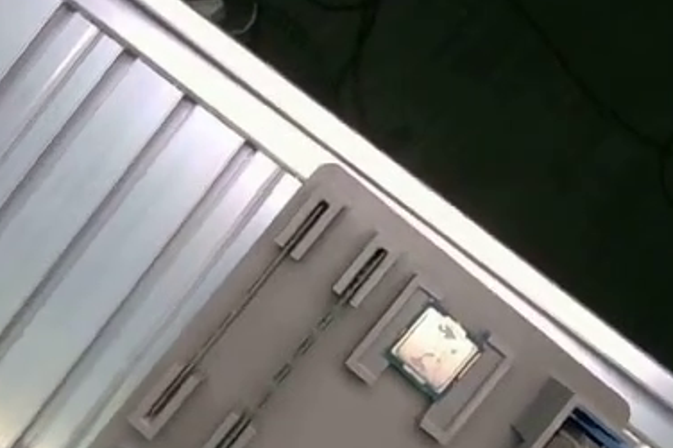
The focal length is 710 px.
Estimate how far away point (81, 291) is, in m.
0.365
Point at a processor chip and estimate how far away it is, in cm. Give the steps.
Position in the image: (435, 350)
Endpoints: (411, 377), (458, 323)
Apparent size = √((458 - 411)² + (377 - 323)²) = 72 px
Physical size ≈ 3.6 cm
Depth = focal length × physical size / apparent size = 710 × 3.6 / 72 = 35.5 cm
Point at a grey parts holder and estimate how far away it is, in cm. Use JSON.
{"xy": [348, 359], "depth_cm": 35.2}
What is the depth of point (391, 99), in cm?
121.2
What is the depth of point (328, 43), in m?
1.215
